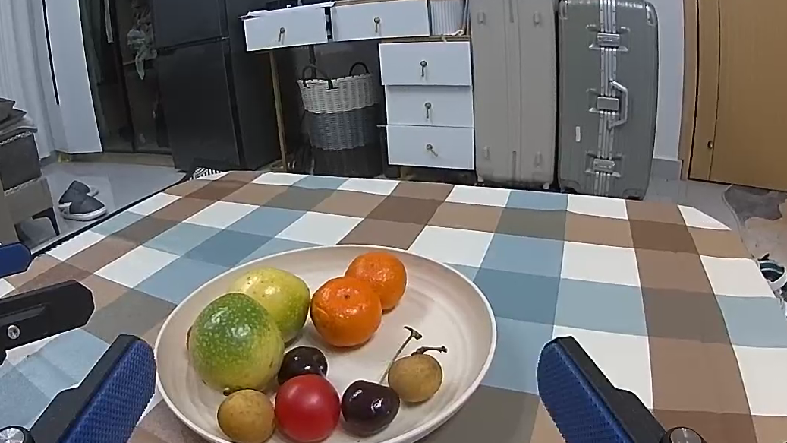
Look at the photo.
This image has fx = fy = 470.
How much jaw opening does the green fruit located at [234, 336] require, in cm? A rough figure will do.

Somewhere near 5 centimeters.

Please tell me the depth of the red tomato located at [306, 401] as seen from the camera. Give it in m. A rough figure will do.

Looks like 0.20 meters.

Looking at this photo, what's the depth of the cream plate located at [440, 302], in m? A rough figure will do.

The cream plate located at [440, 302] sits about 0.30 meters away.

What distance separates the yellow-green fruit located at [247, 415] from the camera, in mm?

About 194 millimeters.

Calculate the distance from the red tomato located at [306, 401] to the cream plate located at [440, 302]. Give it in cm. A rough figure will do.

approx 13 centimeters

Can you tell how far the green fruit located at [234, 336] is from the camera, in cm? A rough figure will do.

Its depth is about 21 centimeters.

